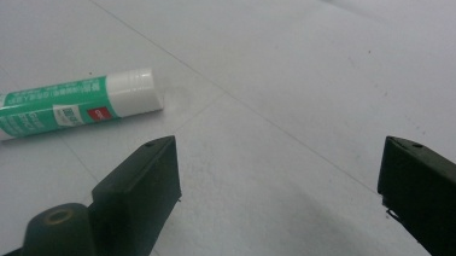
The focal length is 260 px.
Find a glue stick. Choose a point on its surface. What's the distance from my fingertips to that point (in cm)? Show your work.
Where the fingertips would meet: pixel (276, 151), depth ≈ 11.2 cm
Glue stick: pixel (77, 106), depth ≈ 14.4 cm
Ahead = object depth - fingertip depth = 14.4 - 11.2 = 3.2 cm
Right of the fingertips ≈ -10.7 cm
Down from the fingertips ≈ -2.3 cm
Straight-line distance = √(ahead² + right² + down²) = √(3.2² + (-10.7)² + (-2.3)²) = 11.4 cm
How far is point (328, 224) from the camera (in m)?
0.13
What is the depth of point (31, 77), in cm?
18.7
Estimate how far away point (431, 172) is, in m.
0.07
